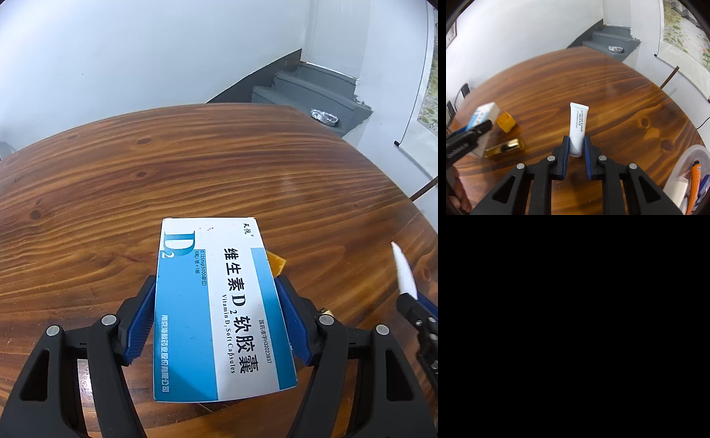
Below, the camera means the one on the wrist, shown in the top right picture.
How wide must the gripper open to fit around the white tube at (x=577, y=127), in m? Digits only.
0.019
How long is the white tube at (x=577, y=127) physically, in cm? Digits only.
6.9
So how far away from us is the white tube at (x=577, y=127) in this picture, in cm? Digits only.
12.1
